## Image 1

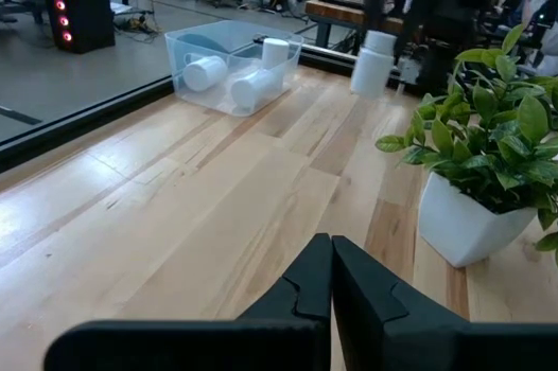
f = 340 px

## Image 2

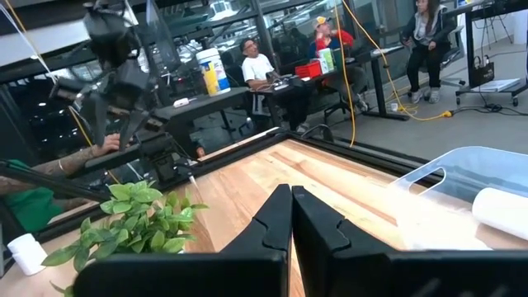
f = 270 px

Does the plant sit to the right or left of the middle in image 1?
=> right
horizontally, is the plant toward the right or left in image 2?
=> left
